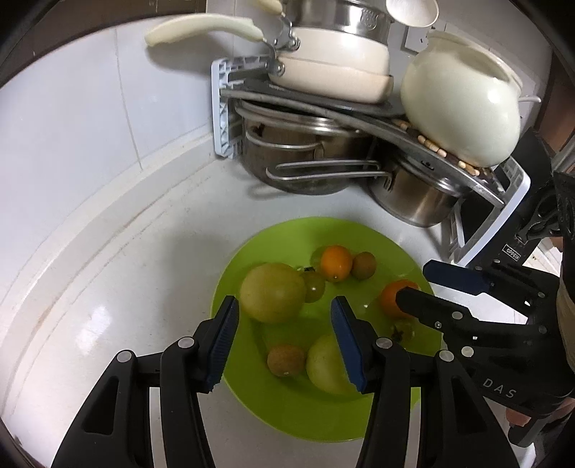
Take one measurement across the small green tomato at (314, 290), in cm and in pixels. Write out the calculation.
Physical size ≈ 2.7 cm
Edge pixels: (312, 270), (316, 301)
Size in the image = √((316 − 312)² + (301 − 270)²) = 31 px
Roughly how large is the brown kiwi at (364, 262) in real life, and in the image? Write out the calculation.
Physical size ≈ 2.9 cm
Edge pixels: (361, 280), (367, 251)
Size in the image = √((367 − 361)² + (280 − 251)²) = 30 px
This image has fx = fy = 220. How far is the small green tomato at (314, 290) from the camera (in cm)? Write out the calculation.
Depth = focal length × physical size ÷ size in the image = 220 × 2.7 ÷ 31 = 19.2 cm
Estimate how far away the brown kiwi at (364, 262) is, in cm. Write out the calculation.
Depth = focal length × physical size ÷ size in the image = 220 × 2.9 ÷ 30 = 21.3 cm
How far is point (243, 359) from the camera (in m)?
0.15
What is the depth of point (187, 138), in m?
0.28
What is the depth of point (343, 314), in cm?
10.0
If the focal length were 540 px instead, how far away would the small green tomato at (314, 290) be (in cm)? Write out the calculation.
Depth = focal length × physical size ÷ size in the image = 540 × 2.7 ÷ 31 = 47.0 cm
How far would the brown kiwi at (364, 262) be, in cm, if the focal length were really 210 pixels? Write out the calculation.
Depth = focal length × physical size ÷ size in the image = 210 × 2.9 ÷ 30 = 20.3 cm
